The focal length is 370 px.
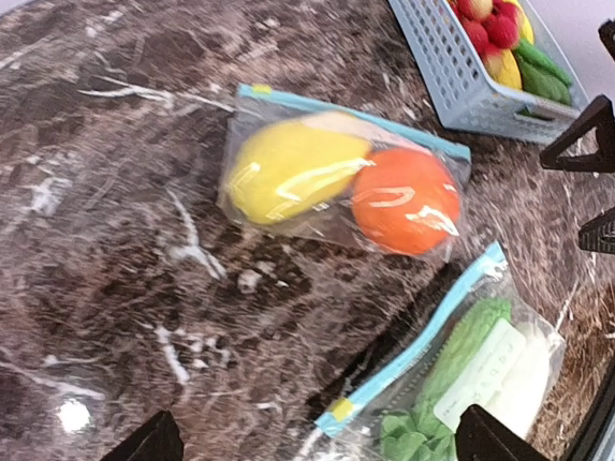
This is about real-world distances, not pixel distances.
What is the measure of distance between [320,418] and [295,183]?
145 mm

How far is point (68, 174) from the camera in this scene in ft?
0.73

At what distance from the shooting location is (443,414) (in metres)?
0.20

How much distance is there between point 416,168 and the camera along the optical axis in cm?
22.0

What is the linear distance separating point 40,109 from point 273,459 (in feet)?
1.02

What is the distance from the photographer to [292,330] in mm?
236

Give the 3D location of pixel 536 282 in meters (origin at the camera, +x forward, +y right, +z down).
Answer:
(0.316, 0.228, 0.051)

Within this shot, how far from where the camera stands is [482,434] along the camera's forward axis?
0.245ft

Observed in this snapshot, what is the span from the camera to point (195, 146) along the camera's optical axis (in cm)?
26.0

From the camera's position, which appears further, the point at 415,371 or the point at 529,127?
the point at 529,127

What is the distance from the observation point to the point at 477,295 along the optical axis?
0.947ft

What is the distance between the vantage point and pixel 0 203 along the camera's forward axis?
0.658 ft

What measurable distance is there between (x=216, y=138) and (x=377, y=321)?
17.9 cm

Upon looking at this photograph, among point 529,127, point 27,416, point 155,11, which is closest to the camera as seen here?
point 27,416

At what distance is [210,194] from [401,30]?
311mm

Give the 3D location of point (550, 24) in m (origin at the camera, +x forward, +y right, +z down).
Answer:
(0.500, 0.444, -0.383)

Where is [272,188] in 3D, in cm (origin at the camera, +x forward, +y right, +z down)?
(20.9, -2.0, -2.4)

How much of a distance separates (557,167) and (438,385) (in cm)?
19.4

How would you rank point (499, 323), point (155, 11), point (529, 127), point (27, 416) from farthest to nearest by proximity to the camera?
point (529, 127) > point (155, 11) > point (499, 323) > point (27, 416)

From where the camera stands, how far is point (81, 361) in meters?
0.19

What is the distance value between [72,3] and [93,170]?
0.697 ft

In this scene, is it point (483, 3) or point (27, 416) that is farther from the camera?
point (483, 3)

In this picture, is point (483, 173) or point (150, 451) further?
point (483, 173)
